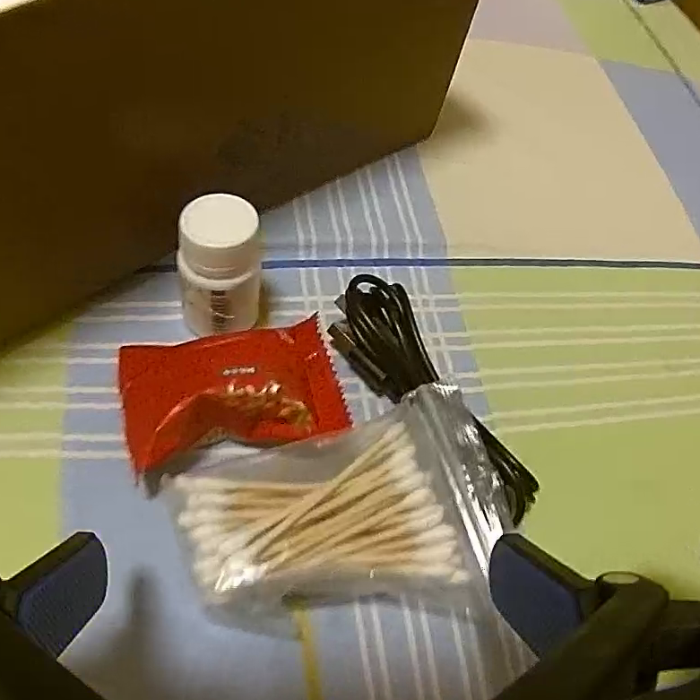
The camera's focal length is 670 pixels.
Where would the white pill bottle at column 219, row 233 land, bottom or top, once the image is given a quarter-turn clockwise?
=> top
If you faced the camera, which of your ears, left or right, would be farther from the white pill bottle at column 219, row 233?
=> left
